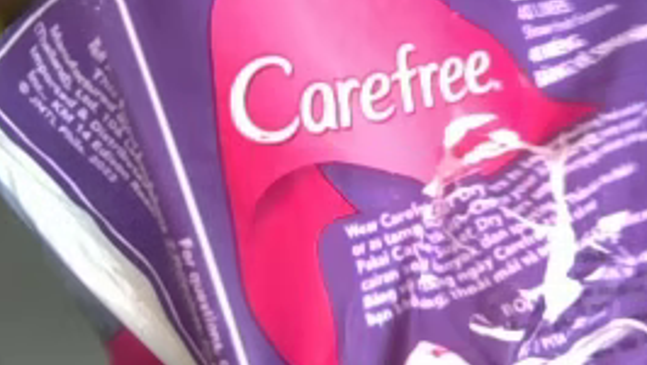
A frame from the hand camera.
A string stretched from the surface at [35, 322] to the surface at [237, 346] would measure 22 cm.
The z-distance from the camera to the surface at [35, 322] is 28 cm.
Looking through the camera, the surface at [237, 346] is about 8 cm away.
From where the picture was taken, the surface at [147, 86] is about 7 cm away.
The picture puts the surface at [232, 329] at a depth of 8 cm.
